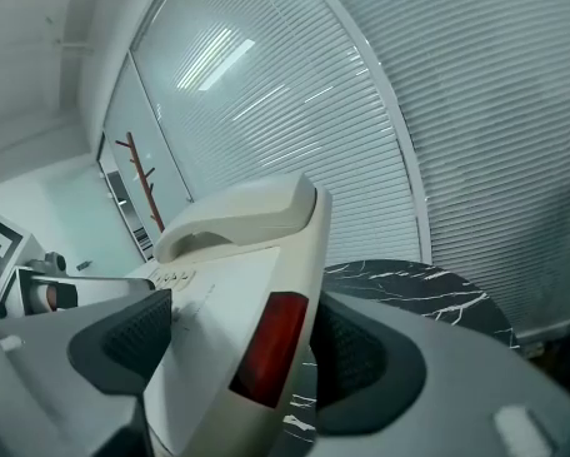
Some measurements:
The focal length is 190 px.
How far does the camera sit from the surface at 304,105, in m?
About 0.544 m
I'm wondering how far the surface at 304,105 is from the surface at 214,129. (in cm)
About 41.7 cm
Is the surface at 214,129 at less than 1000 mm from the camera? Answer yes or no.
Yes
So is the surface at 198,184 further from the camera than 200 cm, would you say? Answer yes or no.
No
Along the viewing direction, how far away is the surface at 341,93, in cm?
About 48.3 cm
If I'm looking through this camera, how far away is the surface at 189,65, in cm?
About 58.7 cm
